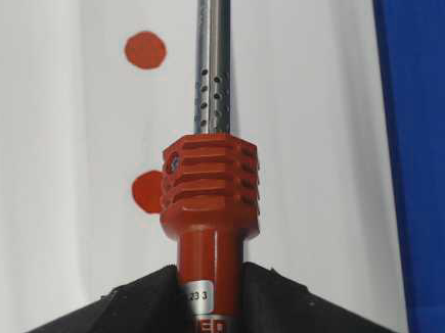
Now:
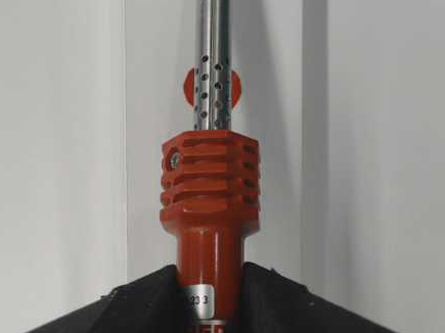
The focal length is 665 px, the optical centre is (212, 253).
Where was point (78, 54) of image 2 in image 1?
[49, 40]
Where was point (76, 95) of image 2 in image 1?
[48, 69]
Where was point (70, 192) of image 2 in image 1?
[45, 139]
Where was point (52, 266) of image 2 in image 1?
[33, 194]
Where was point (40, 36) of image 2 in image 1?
[21, 28]
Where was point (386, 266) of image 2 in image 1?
[292, 190]
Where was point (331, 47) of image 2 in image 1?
[238, 31]
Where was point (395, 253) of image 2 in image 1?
[298, 181]
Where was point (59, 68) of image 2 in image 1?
[36, 51]
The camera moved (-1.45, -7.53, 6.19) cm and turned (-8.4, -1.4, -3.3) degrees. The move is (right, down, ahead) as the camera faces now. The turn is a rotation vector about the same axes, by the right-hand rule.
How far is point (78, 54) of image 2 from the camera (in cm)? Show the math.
In image 1: (49, 40)
Lens distortion: small
Without the rotation = (49, 40) rotated by (8.4, 1.4, 3.3) degrees = (73, -81)
Parallax in y = -81 - 54 = -135 px
Pixels from centre = -81 - 253 = -334 px
Depth = (focal length * move down - pixels from centre * move ahead) / parallax = (665 * (-7.53) - (-334) * 6.19) / (-135) = (-5007.45 - (-2067.46)) / (-135) = -2939.99 / (-135) = 21.8 cm
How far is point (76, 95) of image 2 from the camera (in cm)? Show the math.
In image 1: (48, 69)
Lens distortion: small
Without the rotation = (48, 69) rotated by (8.4, 1.4, 3.3) degrees = (71, -49)
Parallax in y = -49 - 95 = -144 px
Pixels from centre = -49 - 253 = -302 px
Depth = (focal length * move down - pixels from centre * move ahead) / parallax = (665 * (-7.53) - (-302) * 6.19) / (-144) = (-5007.45 - (-1869.38)) / (-144) = -3138.07 / (-144) = 21.8 cm
